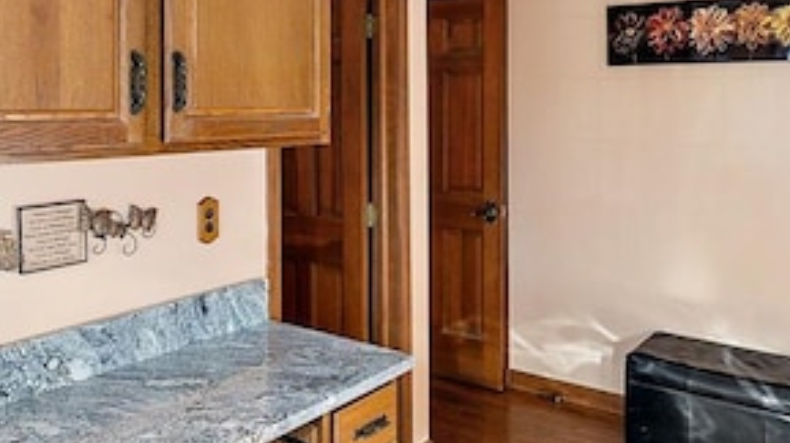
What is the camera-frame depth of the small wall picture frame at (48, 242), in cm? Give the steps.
Edges: (53, 201), (53, 270)
Real size across the view ≈ 16.1 cm
Apparent size = 270 − 201 = 69 px
Focal length ≈ 800 px
Distance from the camera = focal length × real size / apparent size = 800 × 16.1 / 69 = 186.7 cm
